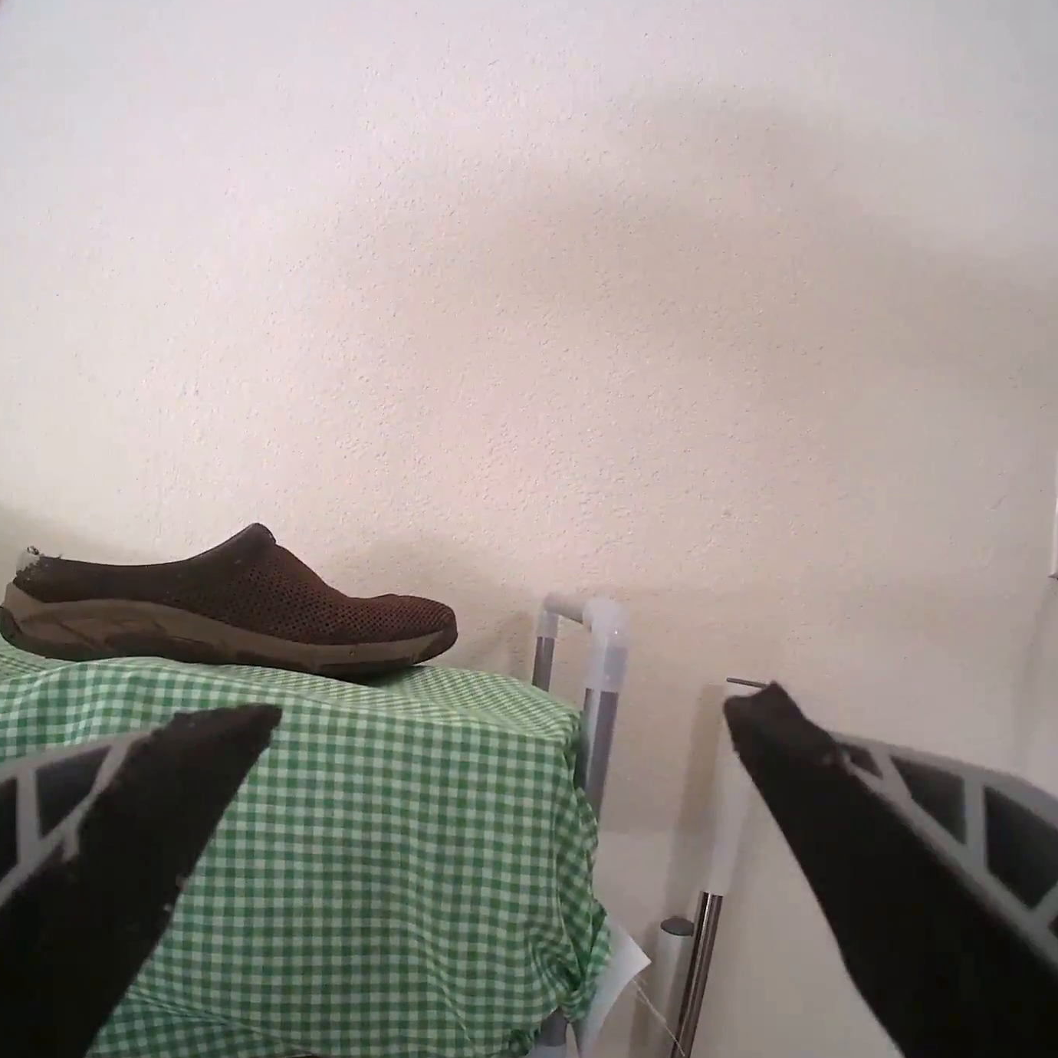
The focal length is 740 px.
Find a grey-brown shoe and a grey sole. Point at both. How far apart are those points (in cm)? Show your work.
Grey-brown shoe: at (237, 601), depth ≈ 39.9 cm
Grey sole: at (80, 627), depth ≈ 36.4 cm
Gap in the image plane ≈ 7.1 cm
Depth gap = 39.9 - 36.4 = 3.5 cm
Distance = √(gap in the image plane² + depth gap²) = √(7.1² + 3.5²) = 7.9 cm
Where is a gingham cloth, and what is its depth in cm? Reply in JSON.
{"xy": [387, 907], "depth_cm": 25.0}
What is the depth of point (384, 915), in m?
0.250
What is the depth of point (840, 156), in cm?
64.0
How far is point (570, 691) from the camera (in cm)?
56.1
